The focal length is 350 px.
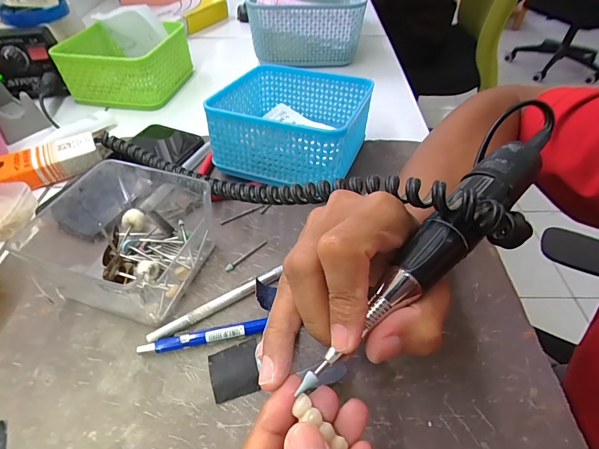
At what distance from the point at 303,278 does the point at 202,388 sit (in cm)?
11.4

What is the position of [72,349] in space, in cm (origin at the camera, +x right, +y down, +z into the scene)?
(-15.1, 8.4, 22.9)

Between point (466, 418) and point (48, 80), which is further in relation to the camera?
point (48, 80)

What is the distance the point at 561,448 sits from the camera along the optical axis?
0.628ft

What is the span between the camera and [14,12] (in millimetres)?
416

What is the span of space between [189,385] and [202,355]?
0.019 metres

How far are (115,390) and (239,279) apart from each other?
0.105m

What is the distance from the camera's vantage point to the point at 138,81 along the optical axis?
41.4 cm

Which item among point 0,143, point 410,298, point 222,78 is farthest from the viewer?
point 222,78

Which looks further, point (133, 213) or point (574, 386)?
point (574, 386)

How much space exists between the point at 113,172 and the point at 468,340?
285 mm

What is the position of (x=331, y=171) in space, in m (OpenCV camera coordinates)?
(0.026, -0.045, 0.296)

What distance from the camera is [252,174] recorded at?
0.323 metres

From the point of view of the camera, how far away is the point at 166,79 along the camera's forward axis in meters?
0.448

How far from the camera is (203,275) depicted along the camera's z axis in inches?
10.56

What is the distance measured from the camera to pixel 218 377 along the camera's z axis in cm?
21.2

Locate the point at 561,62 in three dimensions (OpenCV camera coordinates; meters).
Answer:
(1.634, -1.012, 2.237)

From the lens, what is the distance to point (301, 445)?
13.3cm

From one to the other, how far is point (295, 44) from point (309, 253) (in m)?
0.430

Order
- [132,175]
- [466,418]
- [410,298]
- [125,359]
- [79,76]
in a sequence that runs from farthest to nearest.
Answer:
[79,76] → [132,175] → [125,359] → [466,418] → [410,298]

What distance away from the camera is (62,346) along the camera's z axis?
23.1cm

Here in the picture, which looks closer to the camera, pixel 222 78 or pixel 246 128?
pixel 246 128

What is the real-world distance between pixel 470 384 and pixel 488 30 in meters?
1.260
